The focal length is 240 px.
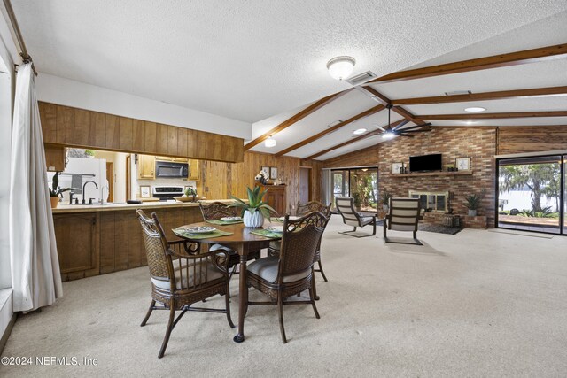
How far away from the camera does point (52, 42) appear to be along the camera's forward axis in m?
2.10

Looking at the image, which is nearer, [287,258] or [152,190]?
[287,258]

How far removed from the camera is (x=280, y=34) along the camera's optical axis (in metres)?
2.01

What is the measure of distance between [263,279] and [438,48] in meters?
2.55

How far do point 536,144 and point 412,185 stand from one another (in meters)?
3.10

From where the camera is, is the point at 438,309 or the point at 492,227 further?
the point at 492,227

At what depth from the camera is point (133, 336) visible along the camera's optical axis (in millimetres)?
1825

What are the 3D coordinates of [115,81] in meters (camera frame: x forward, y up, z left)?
(2.87, 1.28, 1.99)

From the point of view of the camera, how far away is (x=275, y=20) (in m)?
1.84

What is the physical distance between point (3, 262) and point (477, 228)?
9053mm

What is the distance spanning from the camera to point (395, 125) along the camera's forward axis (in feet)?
26.1

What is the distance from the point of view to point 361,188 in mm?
10188

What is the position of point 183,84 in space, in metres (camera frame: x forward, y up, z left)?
(2.96, 1.28, 1.22)

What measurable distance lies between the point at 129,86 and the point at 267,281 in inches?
115

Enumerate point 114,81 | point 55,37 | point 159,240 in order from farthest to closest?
point 114,81 > point 55,37 > point 159,240

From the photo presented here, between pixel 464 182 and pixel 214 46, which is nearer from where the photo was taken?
pixel 214 46

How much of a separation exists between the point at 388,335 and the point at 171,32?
116 inches

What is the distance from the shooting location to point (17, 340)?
177 centimetres

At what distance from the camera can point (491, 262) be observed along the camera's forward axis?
3.68 meters

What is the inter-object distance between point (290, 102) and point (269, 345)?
300 centimetres

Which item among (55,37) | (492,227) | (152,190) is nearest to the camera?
(55,37)

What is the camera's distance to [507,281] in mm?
2957

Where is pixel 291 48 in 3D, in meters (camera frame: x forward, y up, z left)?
(2.20, 1.28, -0.07)
